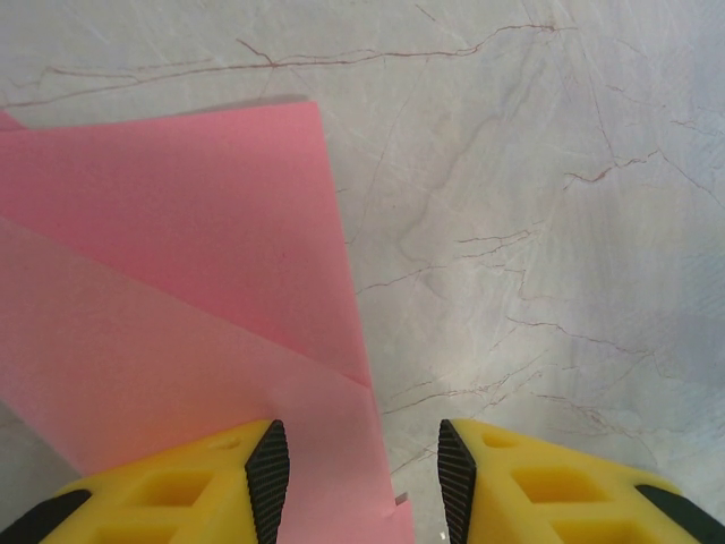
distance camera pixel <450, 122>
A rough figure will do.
Estimated at 11 centimetres.

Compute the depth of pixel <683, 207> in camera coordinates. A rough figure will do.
Looks like 20 centimetres.

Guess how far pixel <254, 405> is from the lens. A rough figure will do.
Approximately 9 centimetres.

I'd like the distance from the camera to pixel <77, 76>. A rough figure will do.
Roughly 7 centimetres.

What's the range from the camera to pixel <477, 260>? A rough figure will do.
Its depth is about 13 centimetres.

